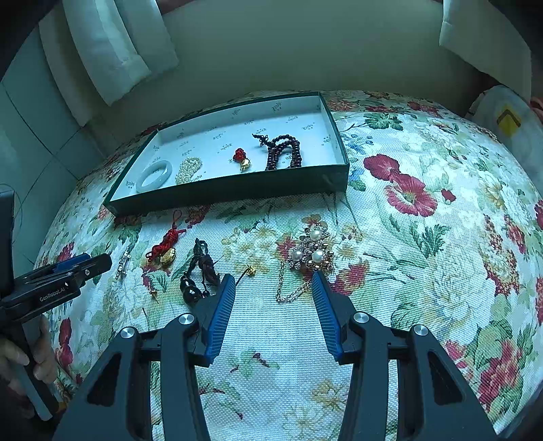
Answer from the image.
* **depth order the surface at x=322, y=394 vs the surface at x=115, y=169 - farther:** surface at x=115, y=169
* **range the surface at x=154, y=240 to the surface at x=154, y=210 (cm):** 5
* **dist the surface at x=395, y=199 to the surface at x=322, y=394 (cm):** 19
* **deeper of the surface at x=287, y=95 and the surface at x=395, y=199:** surface at x=287, y=95
